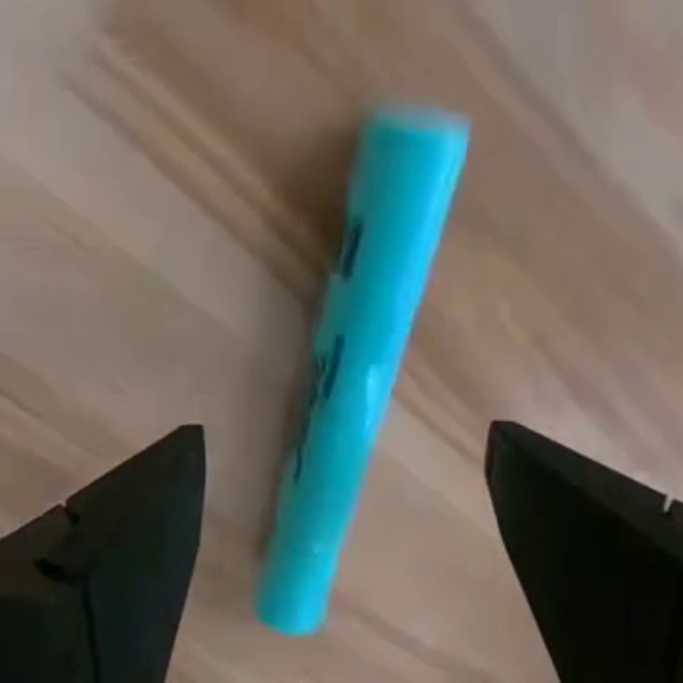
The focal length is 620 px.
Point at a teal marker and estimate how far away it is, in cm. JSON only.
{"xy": [412, 139], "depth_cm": 10.9}
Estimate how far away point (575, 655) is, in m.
0.080
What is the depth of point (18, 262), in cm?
12.4
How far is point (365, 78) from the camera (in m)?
0.116
